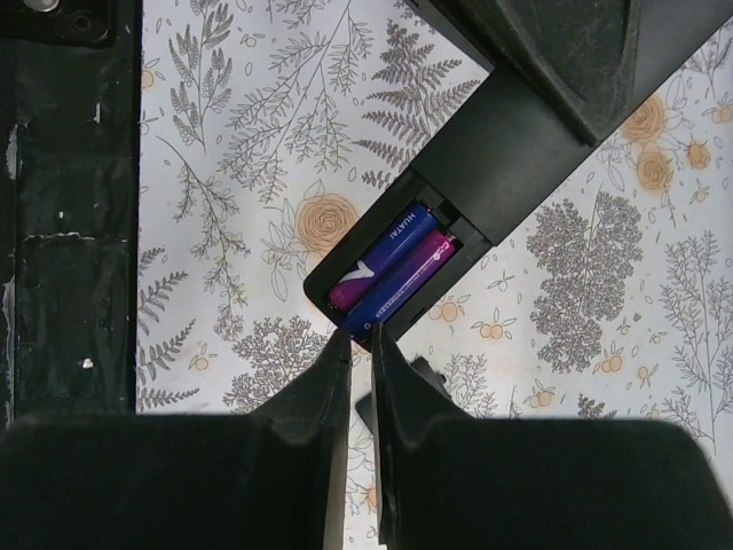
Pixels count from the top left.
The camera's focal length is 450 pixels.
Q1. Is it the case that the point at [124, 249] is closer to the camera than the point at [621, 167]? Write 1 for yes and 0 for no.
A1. 1

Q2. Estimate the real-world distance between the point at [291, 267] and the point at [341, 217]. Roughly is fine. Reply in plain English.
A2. The segment joining the point at [291, 267] and the point at [341, 217] has a length of 5 centimeters.

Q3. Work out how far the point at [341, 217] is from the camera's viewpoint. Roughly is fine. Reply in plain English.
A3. Looking through the camera, the point at [341, 217] is about 29 centimeters away.

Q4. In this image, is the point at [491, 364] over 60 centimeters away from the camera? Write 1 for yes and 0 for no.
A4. 0

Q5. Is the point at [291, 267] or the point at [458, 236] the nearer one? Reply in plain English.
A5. Of the point at [291, 267] and the point at [458, 236], the shallower in depth is the point at [458, 236].

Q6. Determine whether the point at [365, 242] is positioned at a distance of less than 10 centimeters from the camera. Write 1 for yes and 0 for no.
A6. 0

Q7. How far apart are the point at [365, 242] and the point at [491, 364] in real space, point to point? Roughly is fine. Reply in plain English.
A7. distance from the point at [365, 242] to the point at [491, 364] is roughly 20 centimeters

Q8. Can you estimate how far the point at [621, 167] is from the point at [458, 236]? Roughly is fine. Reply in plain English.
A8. Taking depth into account, the point at [458, 236] and the point at [621, 167] are 25 centimeters apart.

